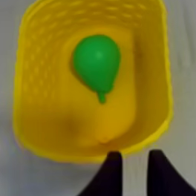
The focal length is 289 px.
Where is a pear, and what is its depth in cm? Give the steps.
Position in the image: (96, 59)
Edge pixels: (81, 41), (114, 80)
Apparent span = √((114 - 81)² + (80 - 41)²) = 51 px
Actual span ≈ 7.4 cm
Distance from the camera = focal length · actual span / apparent span = 289 · 7.4 / 51 = 41.9 cm
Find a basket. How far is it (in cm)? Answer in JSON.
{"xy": [33, 63], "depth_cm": 37.8}
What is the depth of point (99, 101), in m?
0.431
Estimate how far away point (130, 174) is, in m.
0.415
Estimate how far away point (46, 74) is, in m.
0.410
